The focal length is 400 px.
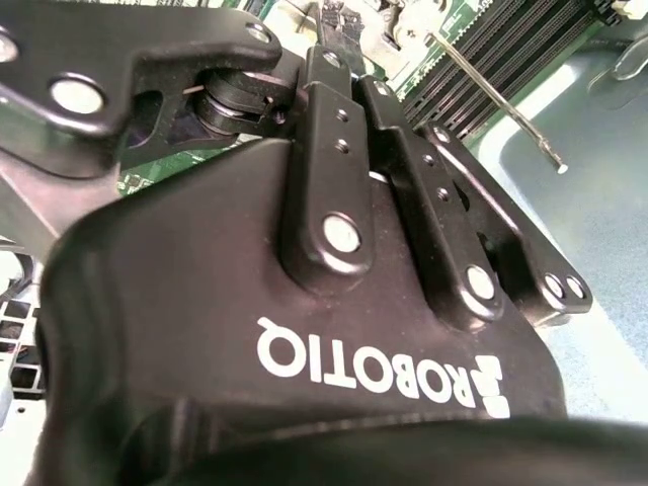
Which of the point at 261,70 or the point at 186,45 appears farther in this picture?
the point at 261,70

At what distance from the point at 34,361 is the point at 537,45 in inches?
11.55

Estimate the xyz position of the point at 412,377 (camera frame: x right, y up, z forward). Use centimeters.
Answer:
(1.6, -2.4, 7.0)

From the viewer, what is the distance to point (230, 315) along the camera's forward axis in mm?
61

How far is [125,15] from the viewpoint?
86 mm

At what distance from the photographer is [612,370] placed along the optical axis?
4.81 inches

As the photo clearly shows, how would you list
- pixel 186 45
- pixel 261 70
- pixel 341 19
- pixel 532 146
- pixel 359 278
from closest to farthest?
pixel 359 278 < pixel 186 45 < pixel 261 70 < pixel 341 19 < pixel 532 146

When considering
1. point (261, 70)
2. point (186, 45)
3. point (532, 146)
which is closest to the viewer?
point (186, 45)

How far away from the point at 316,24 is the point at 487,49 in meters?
0.068

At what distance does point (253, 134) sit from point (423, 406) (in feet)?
0.301

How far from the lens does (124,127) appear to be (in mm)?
72

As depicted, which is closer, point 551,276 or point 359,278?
point 359,278

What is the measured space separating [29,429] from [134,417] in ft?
0.569

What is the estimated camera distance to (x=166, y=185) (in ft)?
0.236

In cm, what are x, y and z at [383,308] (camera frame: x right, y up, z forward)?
(1.2, -1.3, 7.6)

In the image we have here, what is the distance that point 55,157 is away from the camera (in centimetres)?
6.8

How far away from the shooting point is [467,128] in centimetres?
18.2

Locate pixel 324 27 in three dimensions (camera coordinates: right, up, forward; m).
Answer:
(0.001, 0.073, 0.136)

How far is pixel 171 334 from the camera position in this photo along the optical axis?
2.18 inches

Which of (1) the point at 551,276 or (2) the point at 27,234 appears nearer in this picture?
(2) the point at 27,234

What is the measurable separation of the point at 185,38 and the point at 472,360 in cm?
9.4

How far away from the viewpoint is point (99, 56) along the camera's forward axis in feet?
0.246

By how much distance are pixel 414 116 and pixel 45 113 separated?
142 mm
